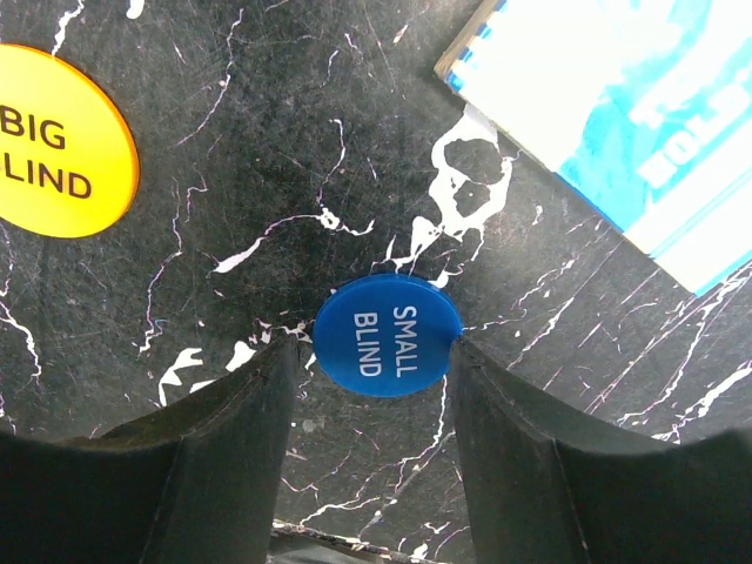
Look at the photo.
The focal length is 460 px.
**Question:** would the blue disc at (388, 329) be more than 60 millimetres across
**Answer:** No.

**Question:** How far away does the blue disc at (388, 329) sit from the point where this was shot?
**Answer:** Roughly 145 millimetres.

